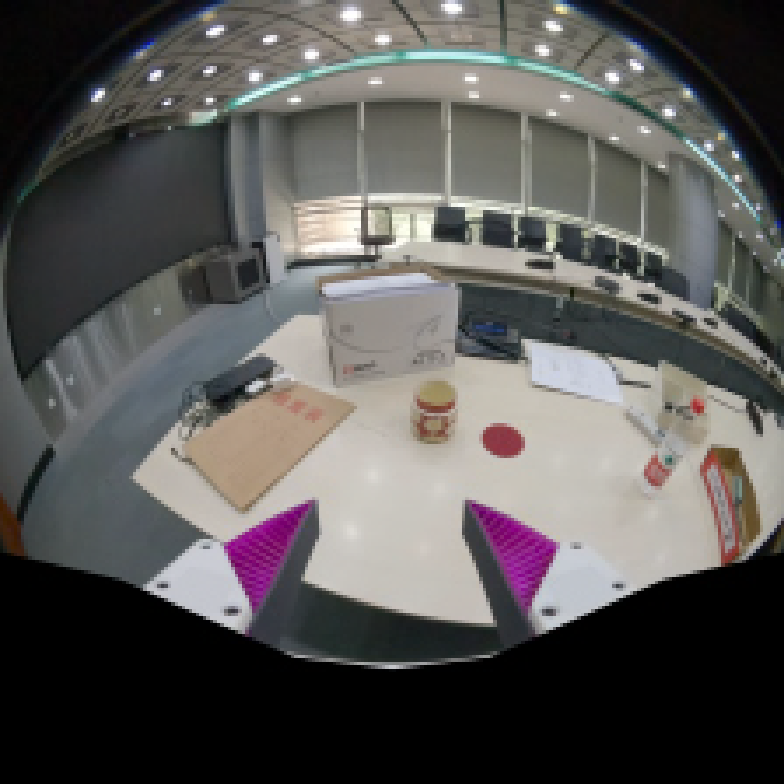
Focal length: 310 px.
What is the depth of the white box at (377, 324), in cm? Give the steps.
Physical size ≈ 31.9 cm
Endpoints: (323, 333), (458, 311)
Size in pixels = √((458 − 323)² + (333 − 311)²) = 137 px
Distance from the camera = focal length × physical size ÷ size in pixels = 310 × 31.9 ÷ 137 = 72.2 cm
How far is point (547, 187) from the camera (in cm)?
385.7
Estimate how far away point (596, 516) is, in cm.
42.0
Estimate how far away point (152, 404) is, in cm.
184.1
